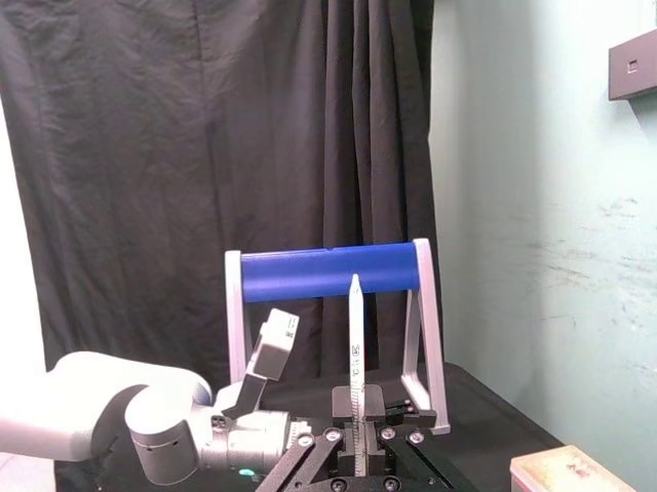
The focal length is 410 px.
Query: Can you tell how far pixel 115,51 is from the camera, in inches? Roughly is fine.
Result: 49
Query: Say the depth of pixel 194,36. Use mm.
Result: 1206
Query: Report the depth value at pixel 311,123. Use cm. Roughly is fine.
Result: 116
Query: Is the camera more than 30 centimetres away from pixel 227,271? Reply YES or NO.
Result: YES
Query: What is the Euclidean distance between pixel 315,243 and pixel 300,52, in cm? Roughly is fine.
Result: 55
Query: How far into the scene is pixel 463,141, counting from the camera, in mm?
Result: 1199
